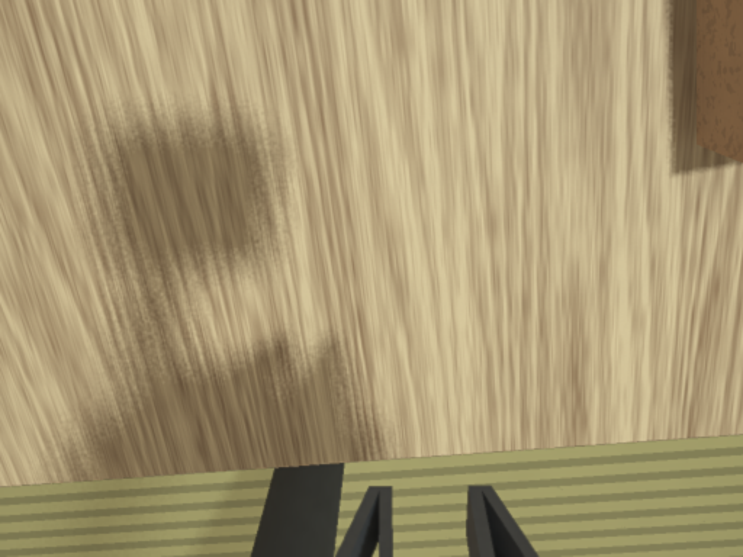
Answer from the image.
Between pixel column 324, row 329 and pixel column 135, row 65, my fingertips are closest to pixel column 324, row 329.
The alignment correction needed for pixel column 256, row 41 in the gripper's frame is 5cm left and 6cm up.
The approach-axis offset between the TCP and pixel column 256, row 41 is 14cm.
